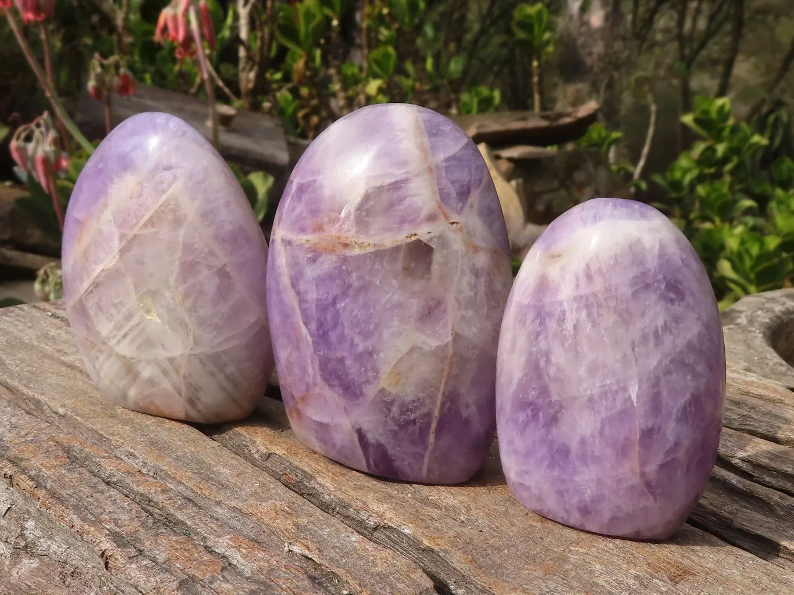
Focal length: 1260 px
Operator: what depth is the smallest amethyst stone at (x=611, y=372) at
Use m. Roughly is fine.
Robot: 0.42 meters
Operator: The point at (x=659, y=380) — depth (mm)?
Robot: 422 millimeters
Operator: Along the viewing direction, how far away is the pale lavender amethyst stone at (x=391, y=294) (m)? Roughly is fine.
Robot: 0.45 meters
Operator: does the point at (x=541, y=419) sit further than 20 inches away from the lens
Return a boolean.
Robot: false
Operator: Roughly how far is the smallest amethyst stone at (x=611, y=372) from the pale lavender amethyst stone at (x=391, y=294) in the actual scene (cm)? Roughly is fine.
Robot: 8 centimeters
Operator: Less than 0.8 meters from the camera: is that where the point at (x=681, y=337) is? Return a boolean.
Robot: true
